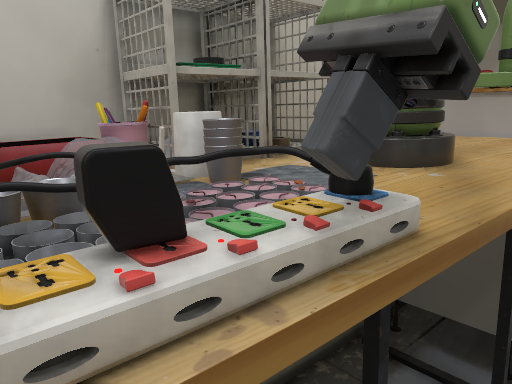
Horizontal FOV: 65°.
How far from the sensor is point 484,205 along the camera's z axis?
393 millimetres

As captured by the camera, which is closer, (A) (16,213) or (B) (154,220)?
(B) (154,220)

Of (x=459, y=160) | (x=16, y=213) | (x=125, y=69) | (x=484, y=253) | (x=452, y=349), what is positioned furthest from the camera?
(x=452, y=349)

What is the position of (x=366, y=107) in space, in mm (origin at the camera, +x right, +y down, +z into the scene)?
(62, -47, 226)

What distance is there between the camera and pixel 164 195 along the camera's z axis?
0.204 meters

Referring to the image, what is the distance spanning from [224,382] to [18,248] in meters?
0.175

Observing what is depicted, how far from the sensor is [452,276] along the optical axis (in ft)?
4.260

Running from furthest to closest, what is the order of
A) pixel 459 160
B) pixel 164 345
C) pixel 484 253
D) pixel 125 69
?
pixel 484 253 → pixel 125 69 → pixel 459 160 → pixel 164 345

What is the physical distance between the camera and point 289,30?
108.2cm

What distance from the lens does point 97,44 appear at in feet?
2.511

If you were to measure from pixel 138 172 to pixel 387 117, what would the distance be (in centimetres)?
14.5

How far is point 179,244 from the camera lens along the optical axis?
8.28 inches

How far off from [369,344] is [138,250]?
542mm

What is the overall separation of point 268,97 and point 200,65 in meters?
0.152

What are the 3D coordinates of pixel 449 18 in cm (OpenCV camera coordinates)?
(9.3, -8.4, 19.6)

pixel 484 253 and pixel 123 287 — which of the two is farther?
pixel 484 253

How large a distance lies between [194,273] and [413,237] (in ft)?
0.634

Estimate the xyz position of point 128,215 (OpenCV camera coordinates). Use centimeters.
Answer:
(-6.2, 1.1, 19.5)

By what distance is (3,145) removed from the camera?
2.128 ft

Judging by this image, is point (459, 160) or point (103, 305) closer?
point (103, 305)

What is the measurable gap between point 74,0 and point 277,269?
0.728 metres

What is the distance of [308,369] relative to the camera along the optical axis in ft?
4.369

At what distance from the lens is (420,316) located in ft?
5.372
